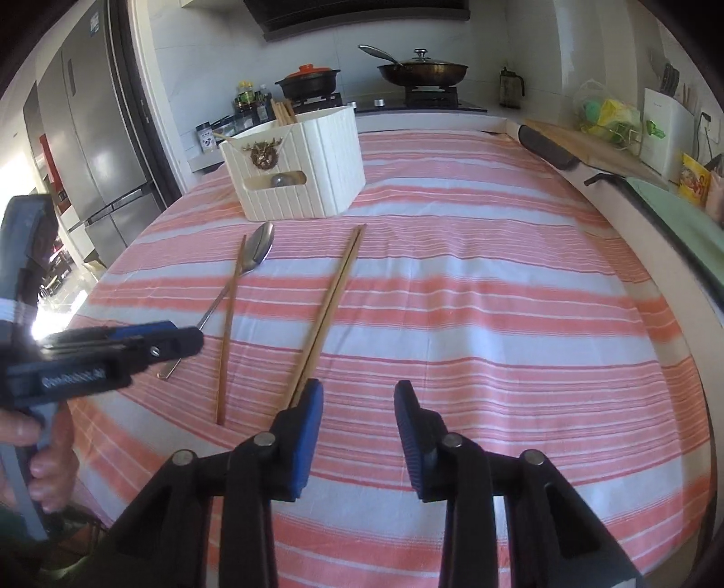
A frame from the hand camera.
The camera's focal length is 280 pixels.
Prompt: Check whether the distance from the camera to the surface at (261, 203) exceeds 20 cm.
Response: Yes

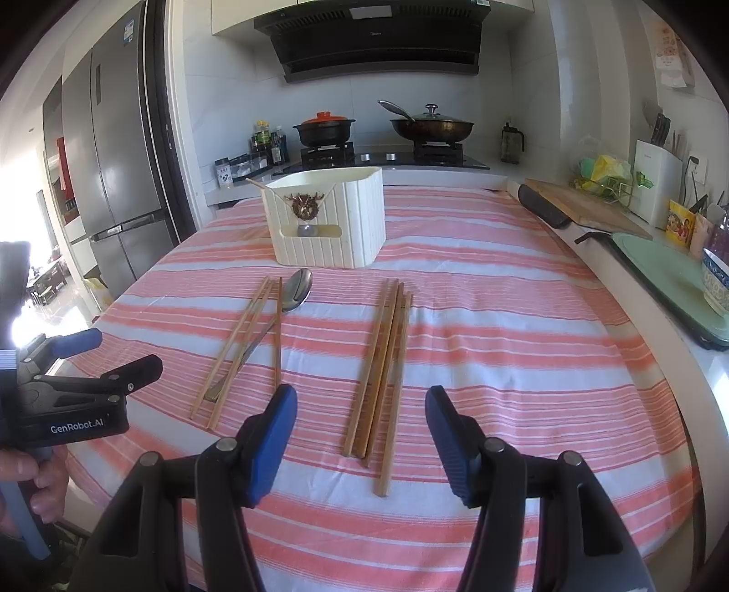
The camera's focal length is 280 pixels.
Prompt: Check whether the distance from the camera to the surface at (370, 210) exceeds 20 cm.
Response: Yes

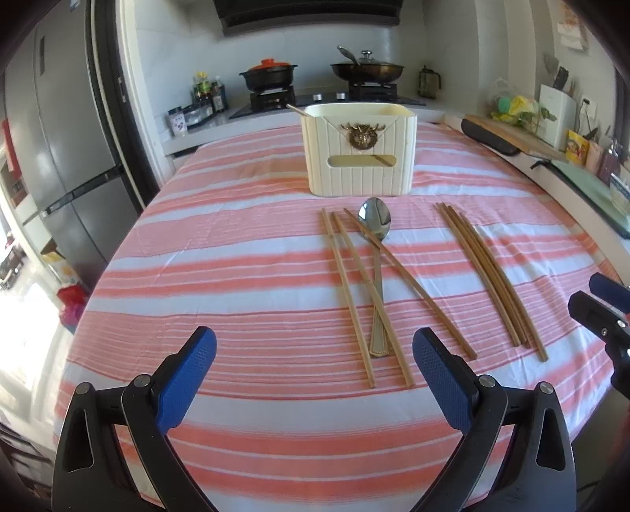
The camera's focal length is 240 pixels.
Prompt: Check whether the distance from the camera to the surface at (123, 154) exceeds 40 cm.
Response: Yes

